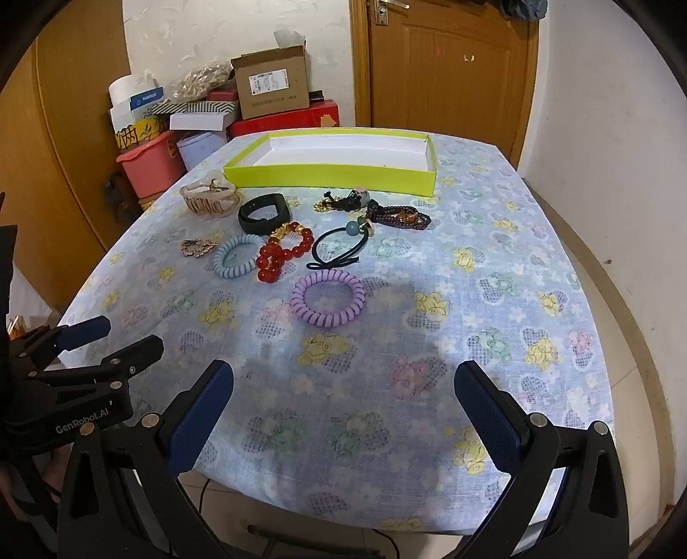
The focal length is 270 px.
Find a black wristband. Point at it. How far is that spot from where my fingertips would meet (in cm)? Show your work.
Where the fingertips would meet: pixel (344, 361), depth ≈ 12.9 cm
Black wristband: pixel (261, 225), depth ≈ 24.4 cm
Forward = object depth - fingertip depth = 24.4 - 12.9 = 11.5 cm
Right of the fingertips ≈ -8.0 cm
Down from the fingertips ≈ -9.7 cm
Straight-line distance = √(forward² + right² + down²) = √(11.5² + (-8.0)² + (-9.7)²) = 17.0 cm
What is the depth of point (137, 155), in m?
0.622
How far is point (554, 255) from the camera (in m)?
0.217
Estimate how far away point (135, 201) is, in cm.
74.6
